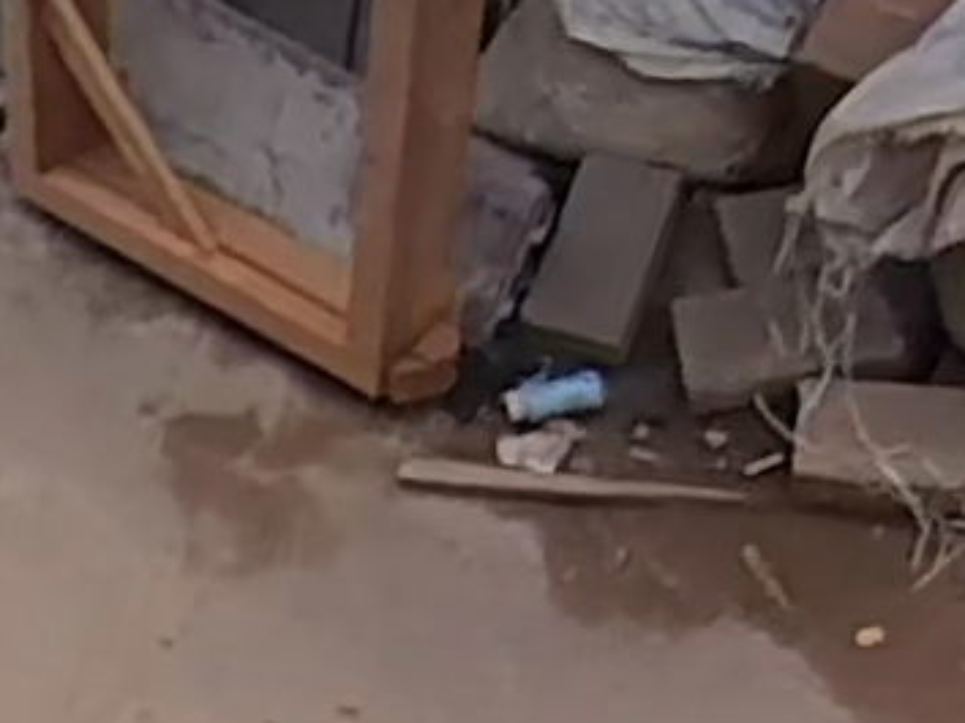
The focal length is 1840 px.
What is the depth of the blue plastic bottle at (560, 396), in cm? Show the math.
Edges: (504, 406), (606, 384)
True span ≈ 10.3 cm
Span in pixels = √((606 − 504)² + (406 − 384)²) = 104 px
Distance = focal length × true span ÷ span in pixels = 1840 × 10.3 ÷ 104 = 182.2 cm
